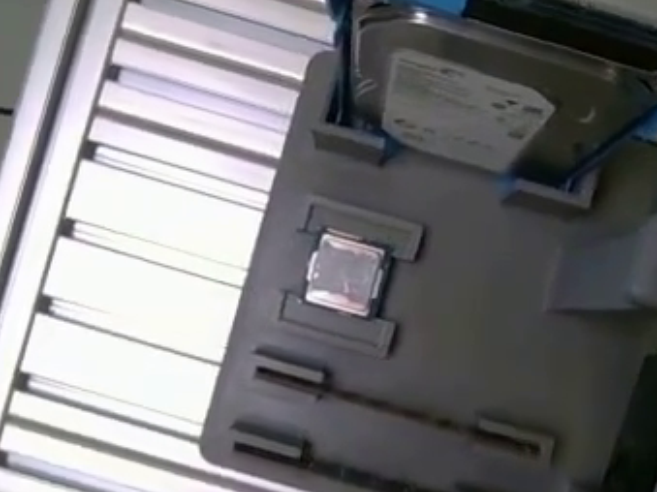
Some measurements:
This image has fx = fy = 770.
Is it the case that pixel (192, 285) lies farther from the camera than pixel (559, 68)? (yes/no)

yes

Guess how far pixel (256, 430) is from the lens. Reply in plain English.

34.9 centimetres, roughly.

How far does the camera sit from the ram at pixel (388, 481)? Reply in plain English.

Somewhere near 35.6 centimetres.

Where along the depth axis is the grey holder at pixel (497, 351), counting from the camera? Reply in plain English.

It's about 36.0 centimetres away.

